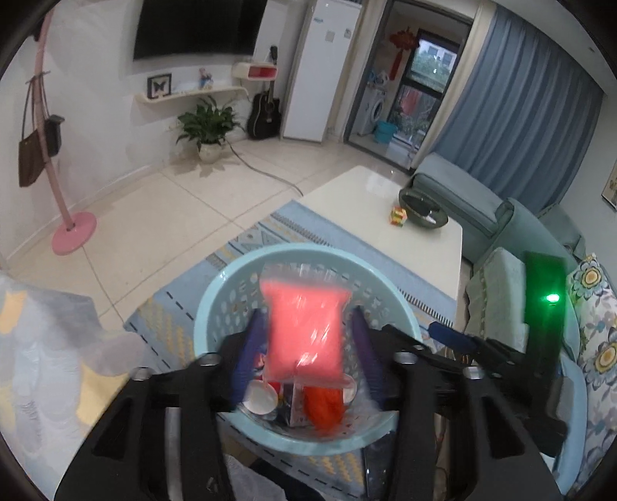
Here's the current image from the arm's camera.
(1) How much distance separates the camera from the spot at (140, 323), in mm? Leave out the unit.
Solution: 418
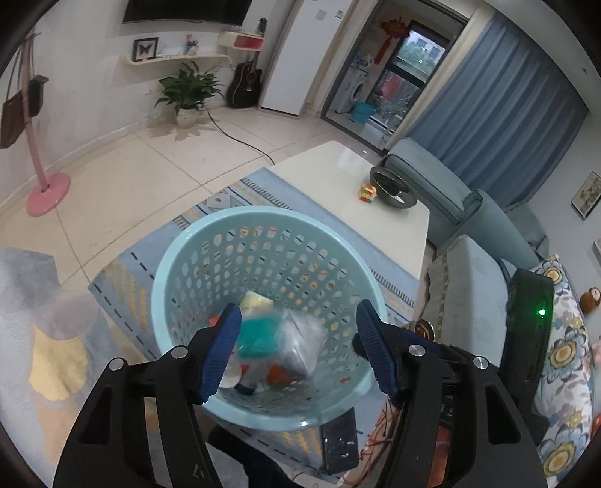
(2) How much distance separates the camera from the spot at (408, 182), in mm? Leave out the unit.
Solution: 1419
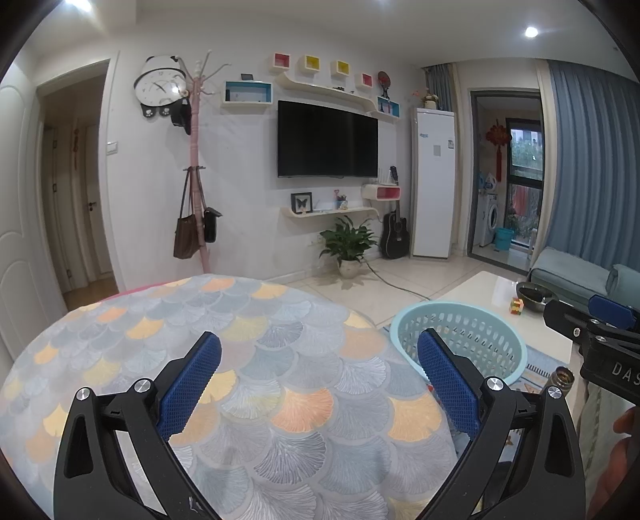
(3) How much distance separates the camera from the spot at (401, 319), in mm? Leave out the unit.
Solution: 448
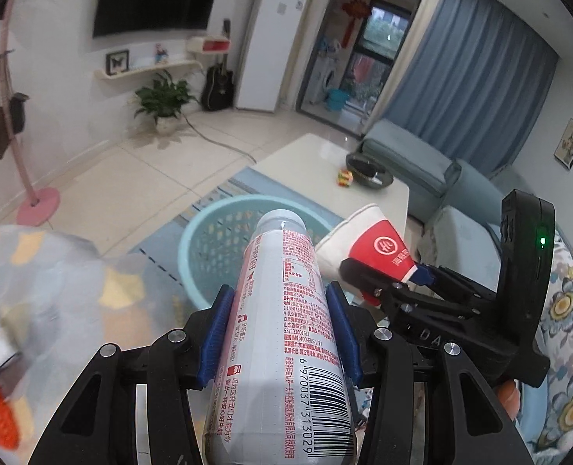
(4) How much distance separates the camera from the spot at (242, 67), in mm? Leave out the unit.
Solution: 1988
